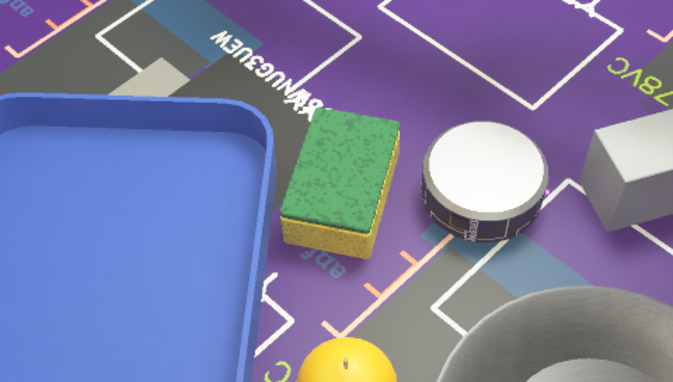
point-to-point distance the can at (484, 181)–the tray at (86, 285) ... 10.9 inches
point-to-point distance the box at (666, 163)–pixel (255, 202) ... 10.9 inches
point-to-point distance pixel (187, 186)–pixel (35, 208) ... 4.3 inches
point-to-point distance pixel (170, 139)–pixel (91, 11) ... 6.3 inches
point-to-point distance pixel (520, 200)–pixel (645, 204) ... 3.4 inches
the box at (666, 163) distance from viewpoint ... 25.4 inches
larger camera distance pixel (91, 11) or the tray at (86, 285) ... Pixel (91, 11)
